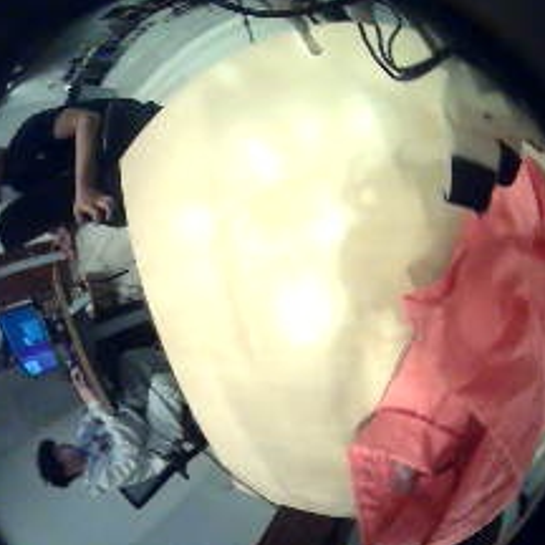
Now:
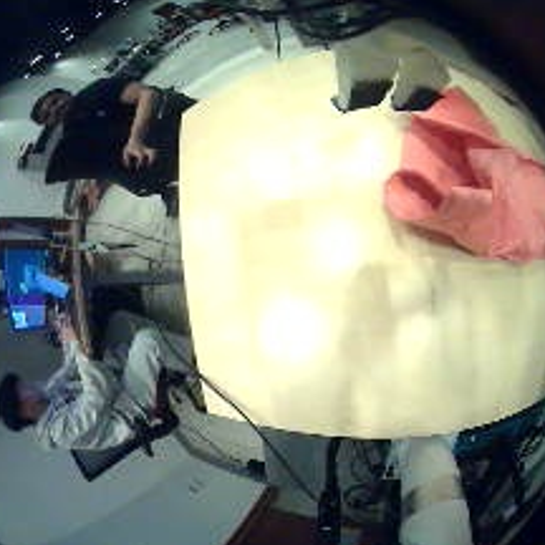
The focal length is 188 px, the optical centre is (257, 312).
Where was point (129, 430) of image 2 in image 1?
[164, 462]
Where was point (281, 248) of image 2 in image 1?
[293, 429]
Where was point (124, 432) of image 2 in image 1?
[160, 464]
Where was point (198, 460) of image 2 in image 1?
hidden
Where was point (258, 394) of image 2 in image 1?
[279, 492]
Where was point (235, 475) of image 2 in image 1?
hidden
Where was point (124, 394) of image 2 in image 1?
[154, 434]
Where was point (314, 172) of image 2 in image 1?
[342, 358]
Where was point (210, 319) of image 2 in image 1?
[227, 446]
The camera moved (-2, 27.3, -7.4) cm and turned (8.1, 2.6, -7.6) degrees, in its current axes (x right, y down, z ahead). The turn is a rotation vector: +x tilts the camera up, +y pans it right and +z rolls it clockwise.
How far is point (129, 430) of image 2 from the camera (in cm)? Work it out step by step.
Same point in image 1: (164, 462)
Lens distortion: too large to triangulate
Estimated depth: about 74.5 cm
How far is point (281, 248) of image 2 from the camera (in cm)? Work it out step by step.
Same point in image 1: (293, 429)
Lens distortion: too large to triangulate
Estimated depth: about 26.5 cm
